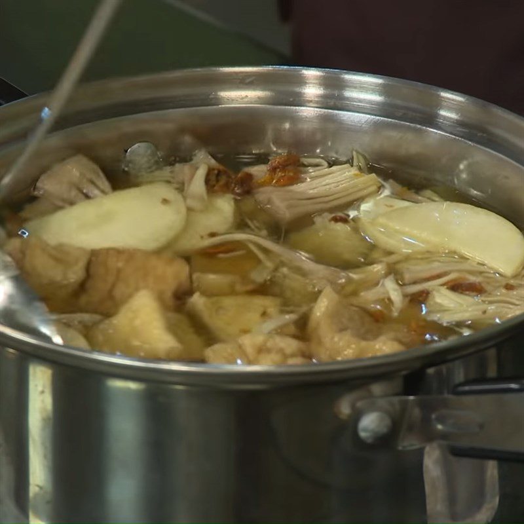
**If you stretched a string from point (452, 184) straight to the sliced potato at (117, 220), how long would it be?
(a) 16.5 centimetres
(b) 8.5 centimetres**
a

**what depth is the sliced potato at (117, 220) at
(a) 80.6 centimetres
(b) 51.5 centimetres
(c) 125.9 centimetres**
b

**Estimate the distance between the camera and point (189, 194).
(a) 26.2 centimetres
(b) 53.9 centimetres**
b

**Distance, the browned tofu piece at (132, 279) to point (420, 190)?
(a) 73.0 centimetres
(b) 155.1 centimetres
(c) 34.4 centimetres
(d) 16.2 centimetres**
d

